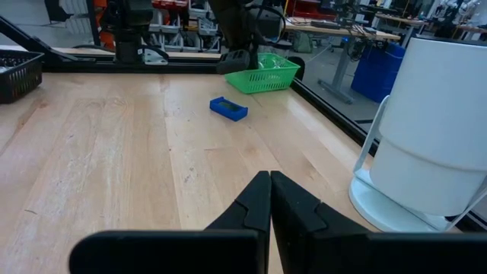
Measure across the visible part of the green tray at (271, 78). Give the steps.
Physical span ≈ 16.4 cm
Opposite edges: (225, 77), (298, 67)
Span in the image = sqrt((298 - 225)^2 + (77 - 67)^2) = 74 px
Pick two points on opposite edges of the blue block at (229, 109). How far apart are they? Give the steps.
Physical span ≈ 6.9 cm
Opposite edges: (211, 101), (245, 116)
Span in the image = sqrt((245 - 211)^2 + (116 - 101)^2) = 37 px
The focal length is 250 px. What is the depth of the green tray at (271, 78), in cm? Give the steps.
Depth = focal length * physical span / span in the image = 250 * 16.4 / 74 = 55.4 cm
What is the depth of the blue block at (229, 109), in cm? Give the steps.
Depth = focal length * physical span / span in the image = 250 * 6.9 / 37 = 46.6 cm
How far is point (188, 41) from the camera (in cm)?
208.5
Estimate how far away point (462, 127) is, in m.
0.190
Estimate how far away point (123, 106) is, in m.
0.425
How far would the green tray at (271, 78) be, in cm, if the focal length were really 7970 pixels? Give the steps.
Depth = focal length * physical span / span in the image = 7970 * 16.4 / 74 = 1766.3 cm
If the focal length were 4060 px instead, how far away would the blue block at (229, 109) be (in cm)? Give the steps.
Depth = focal length * physical span / span in the image = 4060 * 6.9 / 37 = 757.1 cm
